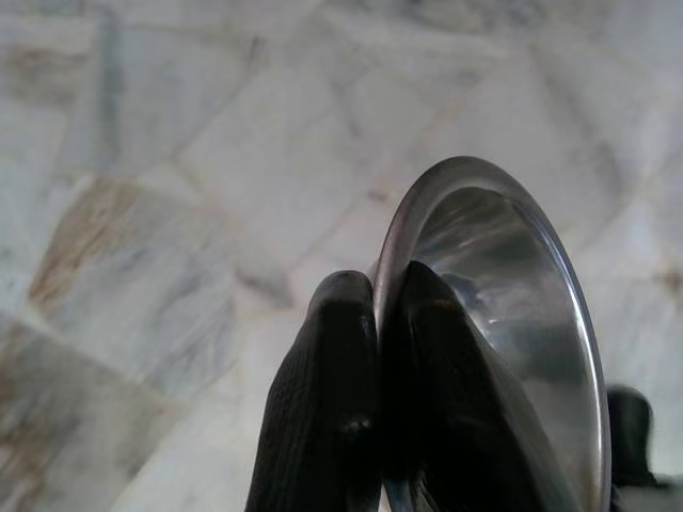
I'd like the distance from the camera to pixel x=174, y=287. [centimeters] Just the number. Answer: 79.5
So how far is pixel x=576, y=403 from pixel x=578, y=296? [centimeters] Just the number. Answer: 4.2
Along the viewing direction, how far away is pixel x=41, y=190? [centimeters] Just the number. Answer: 86.9
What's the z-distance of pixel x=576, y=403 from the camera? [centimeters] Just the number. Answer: 16.8
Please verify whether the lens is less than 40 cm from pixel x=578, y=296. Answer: yes
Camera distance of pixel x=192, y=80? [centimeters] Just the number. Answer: 85.4
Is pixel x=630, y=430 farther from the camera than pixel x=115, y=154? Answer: no
